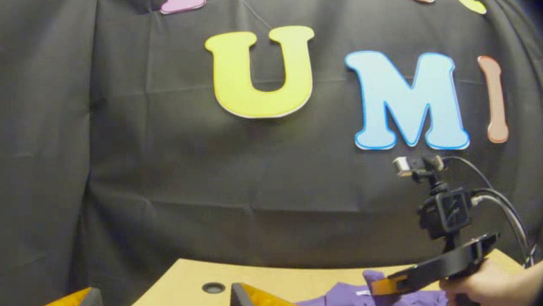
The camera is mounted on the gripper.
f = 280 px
The estimated depth of point <290, 232> from the camera is 0.793 meters.
Point <213, 258> lies at roughly 0.816 meters from the camera.
The depth of point <48, 195> is 0.685 meters.
From the viewpoint of this photo, point <138, 128> is 0.901 meters away.
Of the pair point <154, 304> and point <183, 58>, the one farther out is point <183, 58>.
